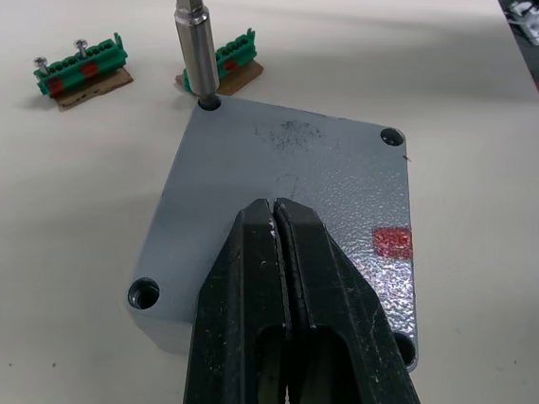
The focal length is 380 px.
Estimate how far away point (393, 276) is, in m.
0.094
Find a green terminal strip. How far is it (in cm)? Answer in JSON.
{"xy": [106, 57], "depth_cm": 19.8}
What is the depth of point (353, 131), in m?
0.121
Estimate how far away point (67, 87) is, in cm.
19.1
